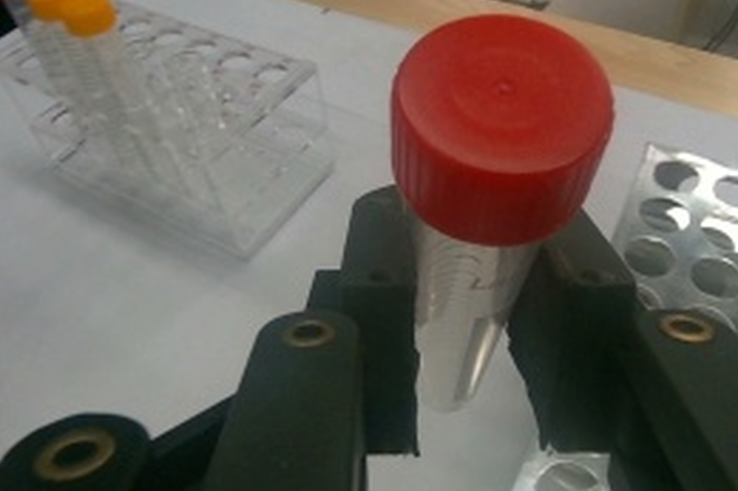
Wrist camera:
Question: Estimate the red cap @ [503, 97]'s real width, not how big it looks in the image. Give it in centimetres. Leave out the unit.
Answer: 1.7

